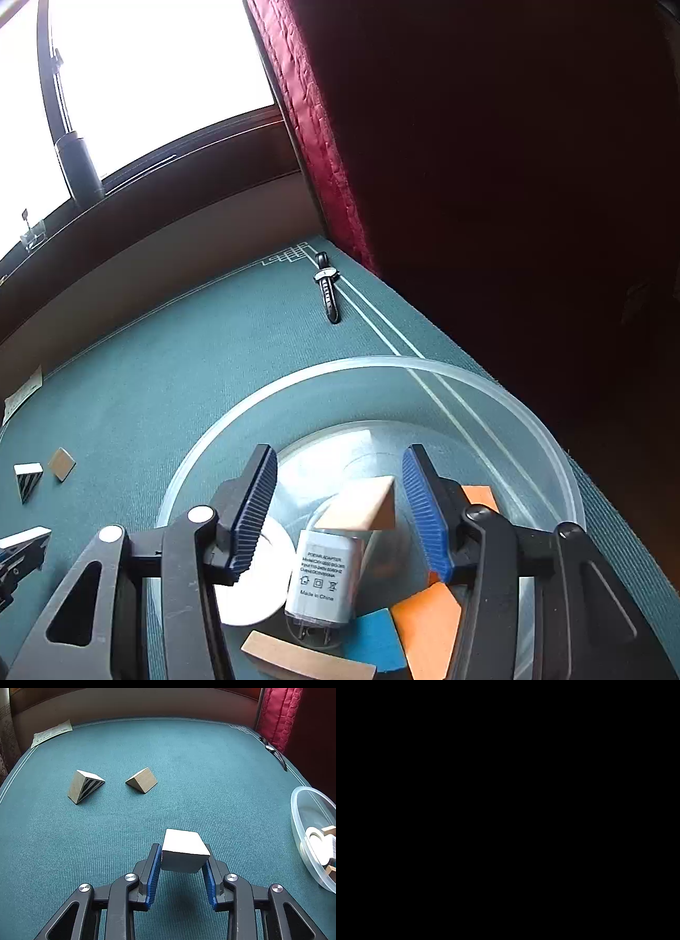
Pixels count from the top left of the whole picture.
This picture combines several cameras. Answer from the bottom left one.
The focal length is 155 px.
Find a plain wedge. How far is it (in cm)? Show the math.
Pixel: (142, 784)
Opposite edges: (133, 788), (152, 774)
Size in pixels = √((152 − 133)² + (788 − 774)²) = 24 px
True size ≈ 3.4 cm
Depth = focal length × true size ÷ size in pixels = 155 × 3.4 ÷ 24 = 22.0 cm
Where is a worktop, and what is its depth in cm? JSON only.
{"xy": [204, 778], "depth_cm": 25.0}
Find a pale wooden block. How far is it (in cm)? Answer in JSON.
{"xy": [185, 850], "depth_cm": 9.5}
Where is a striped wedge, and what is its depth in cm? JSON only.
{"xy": [86, 786], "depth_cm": 18.2}
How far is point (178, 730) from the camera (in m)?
0.38
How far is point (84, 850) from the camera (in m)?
0.14
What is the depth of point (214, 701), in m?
0.47
